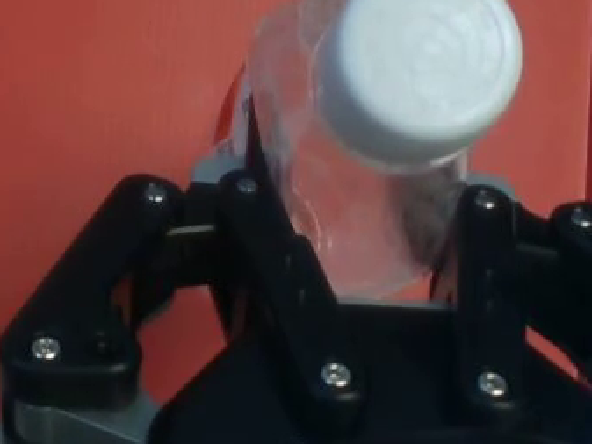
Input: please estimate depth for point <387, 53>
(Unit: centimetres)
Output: 17.0 centimetres from the camera.
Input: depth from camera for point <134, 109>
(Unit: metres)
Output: Point <134, 109> sits about 0.393 metres away.
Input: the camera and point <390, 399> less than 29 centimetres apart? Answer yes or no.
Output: yes
